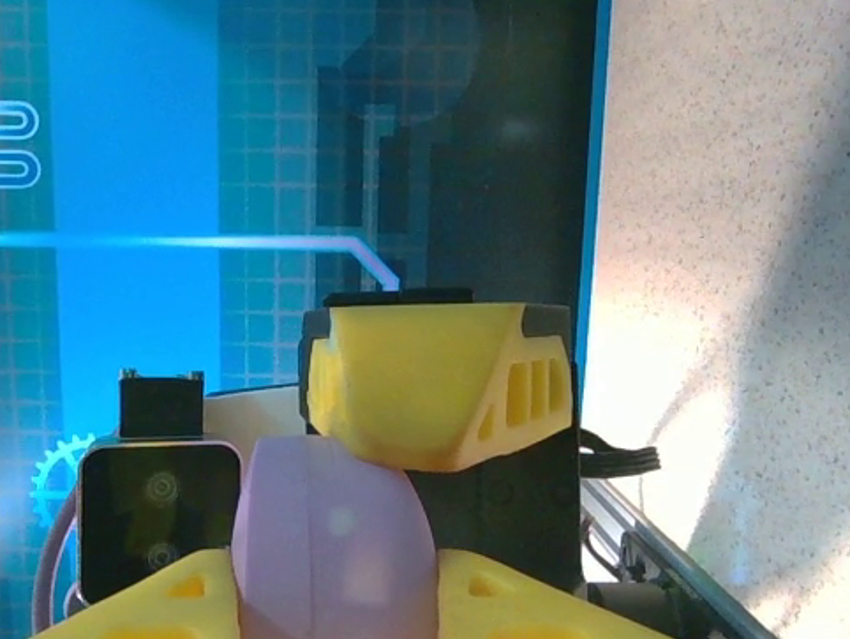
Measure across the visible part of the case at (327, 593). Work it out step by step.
True size ≈ 2.3 cm
Edge pixels: (238, 593), (436, 593)
Apparent size = 436 − 238 = 198 px
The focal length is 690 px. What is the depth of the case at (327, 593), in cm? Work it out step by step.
Depth = focal length × true size ÷ apparent size = 690 × 2.3 ÷ 198 = 8.0 cm
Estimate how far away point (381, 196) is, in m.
0.778
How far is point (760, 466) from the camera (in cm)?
42.0
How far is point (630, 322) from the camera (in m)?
0.620
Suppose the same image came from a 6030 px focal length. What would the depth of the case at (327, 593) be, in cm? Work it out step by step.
Depth = focal length × true size ÷ apparent size = 6030 × 2.3 ÷ 198 = 70.0 cm
